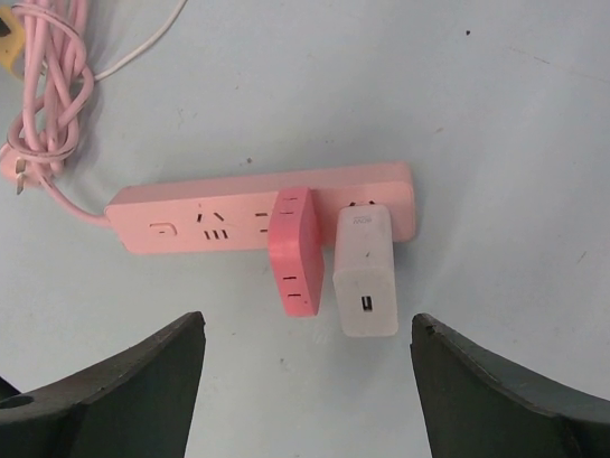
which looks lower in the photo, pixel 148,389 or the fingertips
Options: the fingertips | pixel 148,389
pixel 148,389
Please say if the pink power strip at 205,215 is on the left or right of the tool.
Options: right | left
left
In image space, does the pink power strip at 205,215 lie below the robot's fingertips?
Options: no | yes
no
